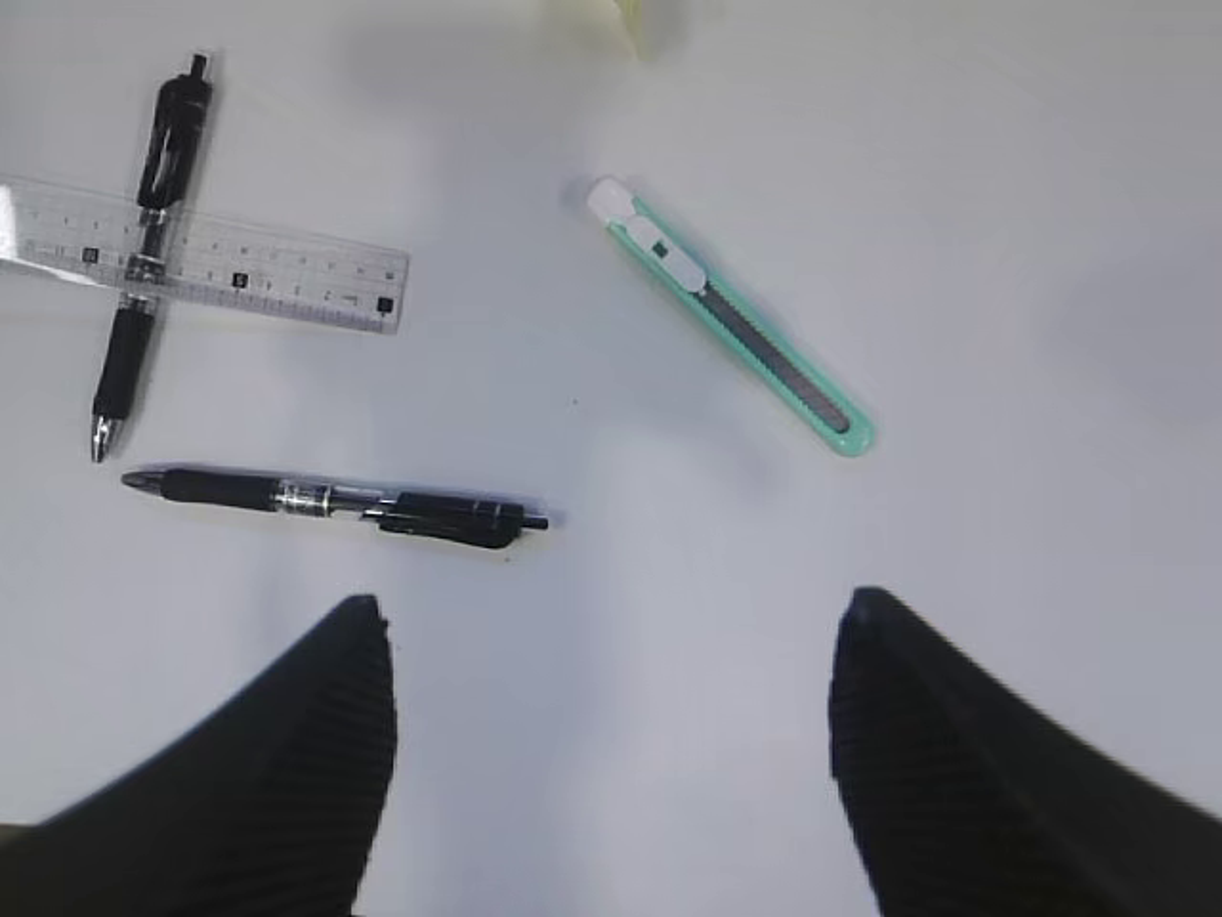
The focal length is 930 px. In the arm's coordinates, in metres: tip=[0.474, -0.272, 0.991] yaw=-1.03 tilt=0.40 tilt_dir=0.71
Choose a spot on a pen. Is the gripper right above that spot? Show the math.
Pen: at (335, 499)
Spot straight below the gripper: (636, 477)
Gap right in the image ~ -0.103 m
Gap up in the image ~ -0.007 m
Image right, in the arm's axes = (cos(yaw), sin(yaw)) = (cos(-1.03), sin(-1.03)) = (0.515, -0.857)
Image up, in the arm's axes = (-sin(yaw), cos(yaw)) = (0.857, 0.515)
Move = gap right * image right + gap up * image up = -0.103 * (0.515, -0.857) + (-0.007) * (0.857, 0.515) = (-0.059, 0.085) m
New position = tip + move = (0.474, -0.272) + (-0.059, 0.085) = (0.415, -0.187) m
Distance to move = sqrt((-0.059)**2 + 0.085**2) = 0.103 m
Lined up (within 0.02 m)? 0.103 >= 0.02, so no
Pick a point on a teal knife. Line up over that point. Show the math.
Teal knife: at (734, 316)
Spot straight below the gripper: (636, 477)
Gap right in the image ~ 0.033 m
Gap up in the image ~ 0.055 m
Image right, in the arm's axes = (cos(yaw), sin(yaw)) = (cos(-1.03), sin(-1.03)) = (0.515, -0.857)
Image up, in the arm's axes = (-sin(yaw), cos(yaw)) = (0.857, 0.515)
Move = gap right * image right + gap up * image up = 0.033 * (0.515, -0.857) + 0.055 * (0.857, 0.515) = (0.064, 0.000) m
New position = tip + move = (0.474, -0.272) + (0.064, 0.000) = (0.538, -0.272) m
Distance to move = sqrt(0.064**2 + 0.000**2) = 0.064 m
Lined up before the move (within 0.02 m)? 0.064 >= 0.02, so no
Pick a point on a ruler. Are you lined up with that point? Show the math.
Ruler: at (209, 260)
Spot straight below the gripper: (636, 477)
Gap right in the image ~ -0.152 m
Gap up in the image ~ 0.076 m
Image right, in the arm's axes = (cos(yaw), sin(yaw)) = (cos(-1.03), sin(-1.03)) = (0.515, -0.857)
Image up, in the arm's axes = (-sin(yaw), cos(yaw)) = (0.857, 0.515)
Move = gap right * image right + gap up * image up = -0.152 * (0.515, -0.857) + 0.076 * (0.857, 0.515) = (-0.013, 0.169) m
New position = tip + move = (0.474, -0.272) + (-0.013, 0.169) = (0.461, -0.103) m
Distance to move = sqrt((-0.013)**2 + 0.169**2) = 0.169 m
Lined up (within 0.02 m)? 0.169 >= 0.02, so no
